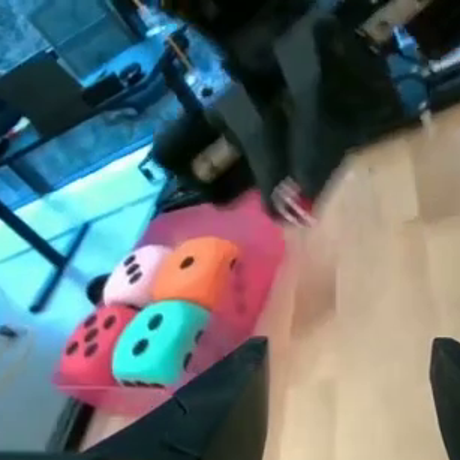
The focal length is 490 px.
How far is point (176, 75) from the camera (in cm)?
215.0
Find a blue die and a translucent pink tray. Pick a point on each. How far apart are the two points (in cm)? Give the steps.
Blue die: pixel (158, 339), depth: about 42.6 cm
Translucent pink tray: pixel (238, 224), depth: about 53.3 cm
Gap across the image: about 12.6 cm
Depth gap = 53.3 - 42.6 = 10.7 cm
Distance = sqrt(gap across the image^2 + depth gap^2) = sqrt(12.6^2 + 10.7^2) = 16.5 cm
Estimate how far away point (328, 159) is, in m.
0.207
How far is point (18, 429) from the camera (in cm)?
203.3
